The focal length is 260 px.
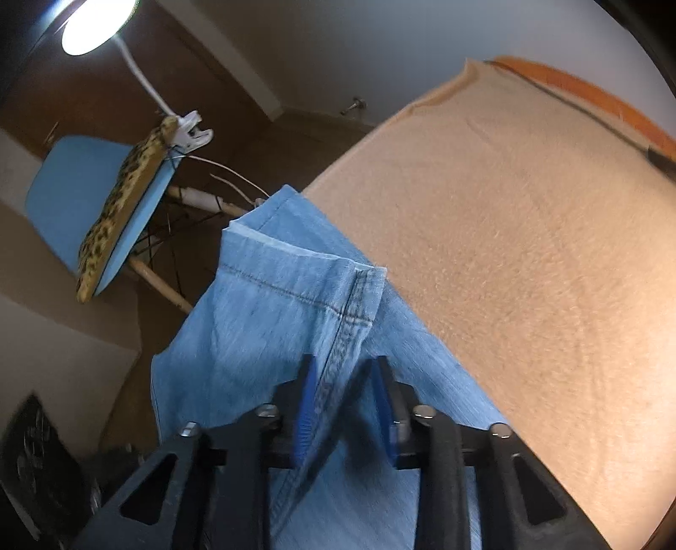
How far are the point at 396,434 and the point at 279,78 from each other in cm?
122.4

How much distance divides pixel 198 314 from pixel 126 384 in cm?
134.1

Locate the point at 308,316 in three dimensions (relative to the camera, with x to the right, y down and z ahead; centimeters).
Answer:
(-1.6, 1.5, 14.0)

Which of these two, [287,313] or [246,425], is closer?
[246,425]

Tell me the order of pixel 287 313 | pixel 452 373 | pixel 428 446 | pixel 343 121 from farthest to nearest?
pixel 343 121 > pixel 287 313 > pixel 452 373 > pixel 428 446

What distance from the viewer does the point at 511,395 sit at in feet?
0.304

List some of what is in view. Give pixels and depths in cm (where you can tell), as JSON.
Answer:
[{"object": "pants", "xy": [270, 338], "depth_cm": 14.4}, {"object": "blue chair", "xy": [68, 198]}, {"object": "leopard-print cushion", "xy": [123, 203], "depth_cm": 29.2}, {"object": "tan cloth-covered table", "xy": [527, 253], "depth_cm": 11.1}, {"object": "clip-on lamp", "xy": [97, 21]}]

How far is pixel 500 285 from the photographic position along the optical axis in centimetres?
11.4

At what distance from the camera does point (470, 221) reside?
5.28 inches

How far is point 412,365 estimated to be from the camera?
0.116m

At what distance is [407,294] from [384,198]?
0.073 meters

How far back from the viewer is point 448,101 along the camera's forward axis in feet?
0.597

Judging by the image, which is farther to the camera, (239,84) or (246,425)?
(239,84)

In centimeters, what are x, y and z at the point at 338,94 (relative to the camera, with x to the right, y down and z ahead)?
(0.0, -63.8, 68.7)

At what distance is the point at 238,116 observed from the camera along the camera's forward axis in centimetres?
101.9

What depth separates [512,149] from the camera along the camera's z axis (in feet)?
0.443

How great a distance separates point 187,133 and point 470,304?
511 millimetres

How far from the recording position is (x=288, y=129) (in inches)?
38.53
